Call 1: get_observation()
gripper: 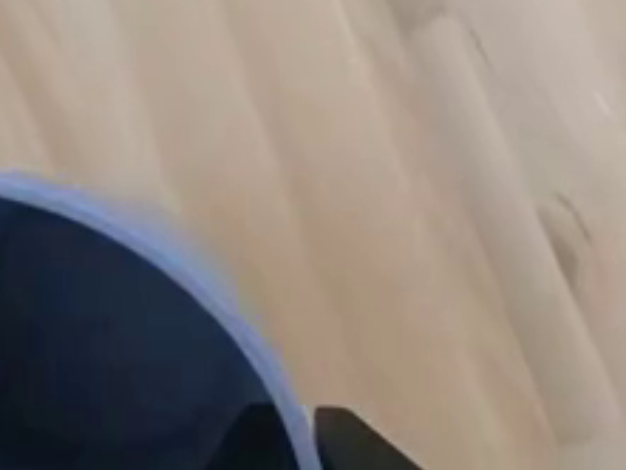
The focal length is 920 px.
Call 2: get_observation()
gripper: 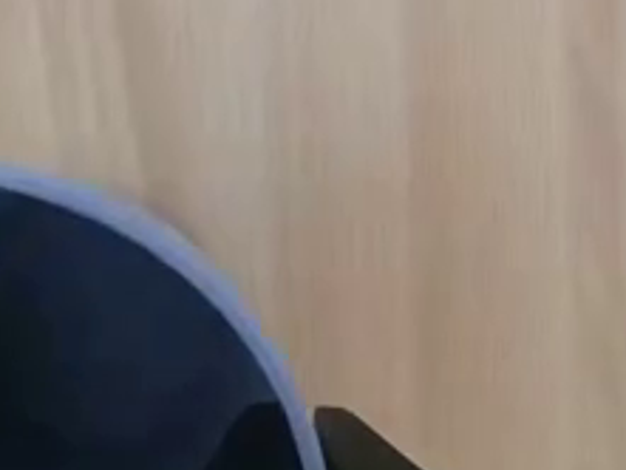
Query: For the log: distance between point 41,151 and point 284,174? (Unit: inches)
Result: Roughly 2 inches
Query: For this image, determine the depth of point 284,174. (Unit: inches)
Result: Roughly 8 inches
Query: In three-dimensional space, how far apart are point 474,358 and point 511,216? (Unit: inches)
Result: Roughly 2 inches
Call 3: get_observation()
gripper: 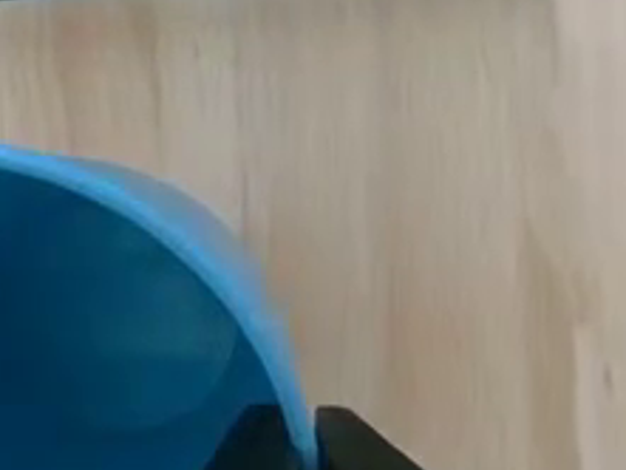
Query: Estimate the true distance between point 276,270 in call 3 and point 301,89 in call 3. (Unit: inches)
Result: Roughly 2 inches
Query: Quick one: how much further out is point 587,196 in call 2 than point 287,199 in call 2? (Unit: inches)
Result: Roughly 6 inches
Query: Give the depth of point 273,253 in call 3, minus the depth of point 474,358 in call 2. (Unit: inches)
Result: -5 inches
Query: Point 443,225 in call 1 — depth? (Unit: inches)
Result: Roughly 10 inches
